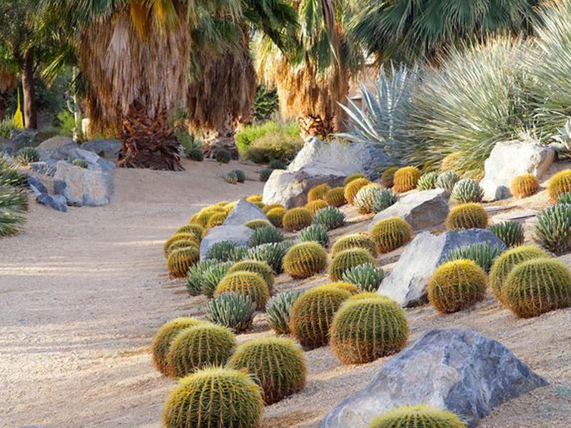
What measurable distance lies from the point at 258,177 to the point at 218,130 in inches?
146

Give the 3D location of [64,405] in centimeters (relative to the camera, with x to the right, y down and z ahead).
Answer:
(-151, 131, 1067)

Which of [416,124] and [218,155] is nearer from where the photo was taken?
[416,124]

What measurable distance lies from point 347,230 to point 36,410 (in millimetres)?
11372

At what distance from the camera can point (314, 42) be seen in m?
46.8

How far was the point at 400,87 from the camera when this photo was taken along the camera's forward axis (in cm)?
3019

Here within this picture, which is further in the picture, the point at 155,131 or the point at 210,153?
the point at 210,153

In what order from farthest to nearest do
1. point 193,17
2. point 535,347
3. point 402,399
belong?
point 193,17 > point 535,347 > point 402,399

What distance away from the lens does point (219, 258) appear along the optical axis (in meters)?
19.1

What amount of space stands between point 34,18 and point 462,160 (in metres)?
18.7

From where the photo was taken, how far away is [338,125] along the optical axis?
5131 centimetres

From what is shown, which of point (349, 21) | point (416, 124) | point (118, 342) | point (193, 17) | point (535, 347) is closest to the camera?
point (535, 347)

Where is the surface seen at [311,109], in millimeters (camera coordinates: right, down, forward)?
(844, -3386, 50625)

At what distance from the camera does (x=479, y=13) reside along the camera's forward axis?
4009 cm

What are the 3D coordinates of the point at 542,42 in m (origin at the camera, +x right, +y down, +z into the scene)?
(3.99, -2.67, 24.33)

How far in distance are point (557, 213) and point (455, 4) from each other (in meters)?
26.8

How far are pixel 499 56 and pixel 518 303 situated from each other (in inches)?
564

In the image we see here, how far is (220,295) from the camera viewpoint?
13797mm

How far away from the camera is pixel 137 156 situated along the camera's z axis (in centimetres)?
4269

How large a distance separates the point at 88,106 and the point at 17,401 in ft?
115

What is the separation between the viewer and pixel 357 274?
1425cm

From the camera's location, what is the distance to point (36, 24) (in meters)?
42.5
